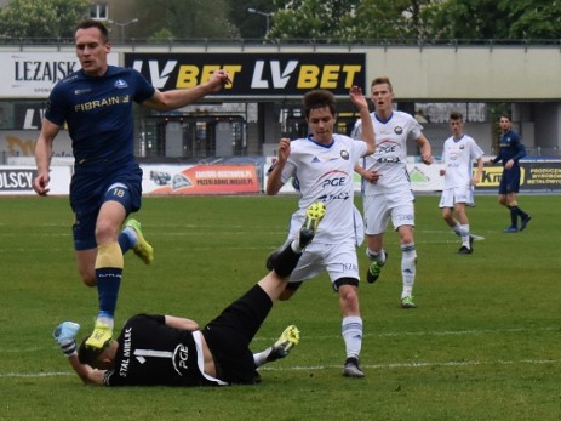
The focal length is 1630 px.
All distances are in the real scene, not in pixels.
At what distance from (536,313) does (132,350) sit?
21.2 feet

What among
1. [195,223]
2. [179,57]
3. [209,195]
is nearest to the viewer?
[195,223]

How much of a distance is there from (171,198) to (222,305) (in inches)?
1375

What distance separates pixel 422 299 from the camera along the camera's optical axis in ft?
59.4

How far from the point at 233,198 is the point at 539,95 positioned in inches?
1215

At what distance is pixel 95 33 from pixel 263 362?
289 cm

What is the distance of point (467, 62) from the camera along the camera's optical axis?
79.1m

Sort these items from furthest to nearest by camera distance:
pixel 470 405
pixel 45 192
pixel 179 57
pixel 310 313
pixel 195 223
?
pixel 179 57
pixel 195 223
pixel 310 313
pixel 45 192
pixel 470 405

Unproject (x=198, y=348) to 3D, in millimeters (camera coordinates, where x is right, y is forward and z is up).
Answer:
(-540, 10660, -905)

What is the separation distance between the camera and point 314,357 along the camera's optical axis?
1261cm

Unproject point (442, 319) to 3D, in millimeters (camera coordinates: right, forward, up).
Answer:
(1553, 15599, -1043)

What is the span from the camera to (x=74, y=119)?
12.2 m

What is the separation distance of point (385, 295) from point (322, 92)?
6.90 metres

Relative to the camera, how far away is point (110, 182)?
39.9 feet

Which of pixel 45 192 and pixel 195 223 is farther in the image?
pixel 195 223

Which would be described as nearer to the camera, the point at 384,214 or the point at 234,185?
the point at 384,214

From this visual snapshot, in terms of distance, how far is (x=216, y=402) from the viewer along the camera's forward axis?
33.0ft

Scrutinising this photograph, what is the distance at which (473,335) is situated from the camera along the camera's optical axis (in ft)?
46.3

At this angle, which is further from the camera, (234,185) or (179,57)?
(179,57)

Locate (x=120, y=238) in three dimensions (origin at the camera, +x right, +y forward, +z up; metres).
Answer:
(-1.24, 12.64, -0.22)

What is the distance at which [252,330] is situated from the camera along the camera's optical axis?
10.6m

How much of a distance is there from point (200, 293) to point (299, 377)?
25.4 feet

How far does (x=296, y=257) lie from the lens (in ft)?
36.3
